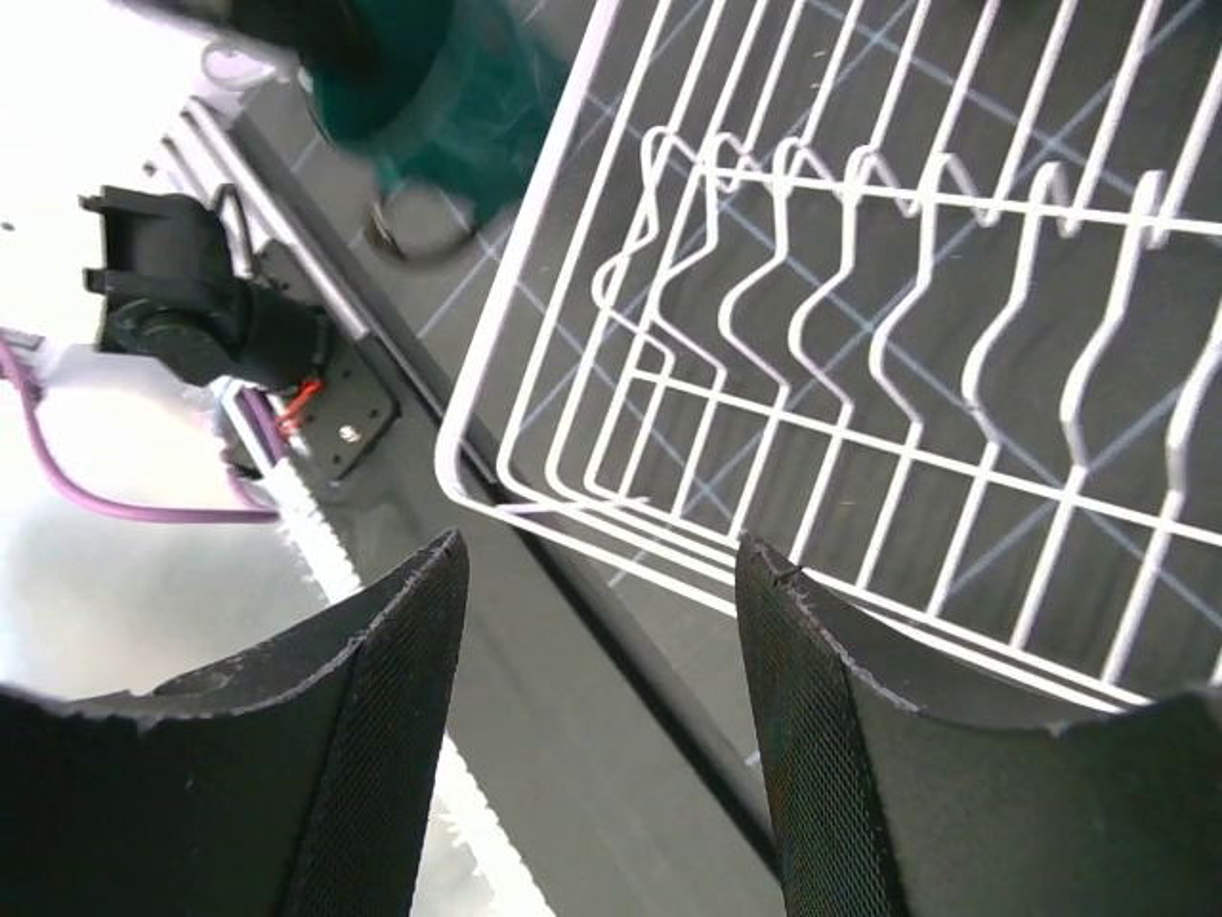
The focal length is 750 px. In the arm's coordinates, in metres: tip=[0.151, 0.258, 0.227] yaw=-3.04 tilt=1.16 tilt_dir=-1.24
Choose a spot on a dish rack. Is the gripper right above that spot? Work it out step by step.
Dish rack: pixel (974, 440)
Where the gripper would land: (831, 595)
Error right in the image ≈ 0.065 m
Error up in the image ≈ 0.063 m
Image right, in the arm's axes = (cos(yaw), sin(yaw)) = (cos(-3.04), sin(-3.04)) = (-0.995, -0.101)
Image up, in the arm's axes = (-sin(yaw), cos(yaw)) = (0.101, -0.995)
Move = error right × image right + error up × image up = 0.065 × (-0.995, -0.101) + 0.063 × (0.101, -0.995) = (-0.058, -0.069) m
New position = tip + move = (0.151, 0.258) + (-0.058, -0.069) = (0.093, 0.189) m
Length of the move = √((-0.058)² + (-0.069)²) = 0.090 m
Lined up (within 0.02 m)? 0.090 ≥ 0.02, so no
